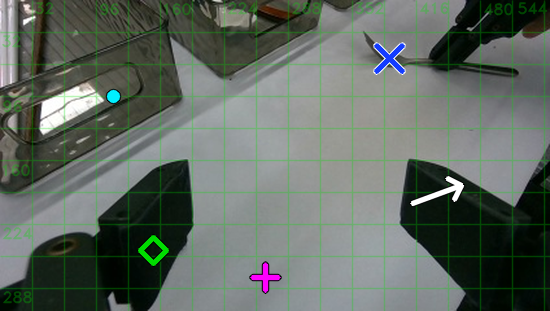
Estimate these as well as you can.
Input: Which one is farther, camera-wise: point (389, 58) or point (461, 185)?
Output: Point (389, 58), I'd say.
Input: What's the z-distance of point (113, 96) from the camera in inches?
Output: I'd say 9.9 inches.
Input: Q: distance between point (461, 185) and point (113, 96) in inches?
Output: ~10.6 inches
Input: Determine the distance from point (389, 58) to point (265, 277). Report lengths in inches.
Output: Approximately 10.4 inches.
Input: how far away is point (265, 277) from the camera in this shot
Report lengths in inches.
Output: 7.2 inches or so.
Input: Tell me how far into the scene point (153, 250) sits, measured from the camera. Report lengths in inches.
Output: 2.7 inches, roughly.
